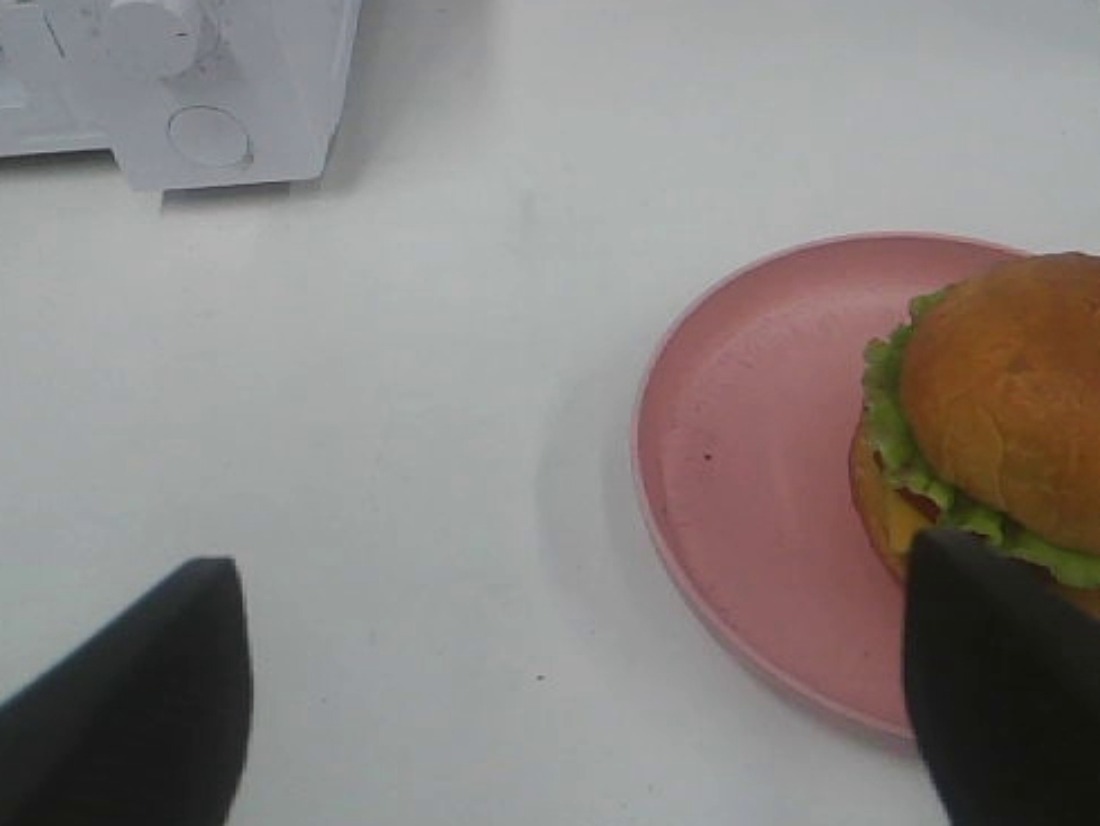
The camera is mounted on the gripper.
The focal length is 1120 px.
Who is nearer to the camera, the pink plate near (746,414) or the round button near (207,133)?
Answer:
the pink plate
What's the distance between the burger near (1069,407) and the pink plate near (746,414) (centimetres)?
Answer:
about 14.0 centimetres
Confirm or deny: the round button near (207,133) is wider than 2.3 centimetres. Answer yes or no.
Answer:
yes
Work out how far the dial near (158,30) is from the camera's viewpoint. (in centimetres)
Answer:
about 44.9 centimetres
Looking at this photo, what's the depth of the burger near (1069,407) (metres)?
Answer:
about 0.310 metres
